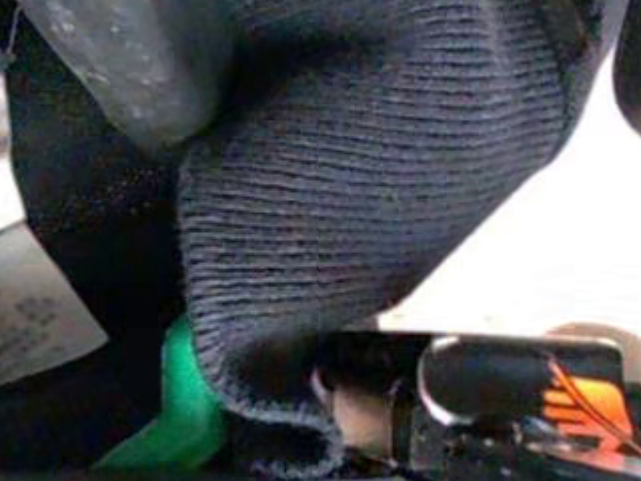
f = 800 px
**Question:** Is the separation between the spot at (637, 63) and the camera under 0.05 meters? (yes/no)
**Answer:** no

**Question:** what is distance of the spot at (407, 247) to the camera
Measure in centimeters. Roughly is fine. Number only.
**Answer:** 10

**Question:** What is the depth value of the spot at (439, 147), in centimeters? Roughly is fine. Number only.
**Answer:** 9

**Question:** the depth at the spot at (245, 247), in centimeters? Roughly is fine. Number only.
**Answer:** 9

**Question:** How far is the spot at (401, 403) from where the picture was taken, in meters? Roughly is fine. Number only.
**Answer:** 0.08

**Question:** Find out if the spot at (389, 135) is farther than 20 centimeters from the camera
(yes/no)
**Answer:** no

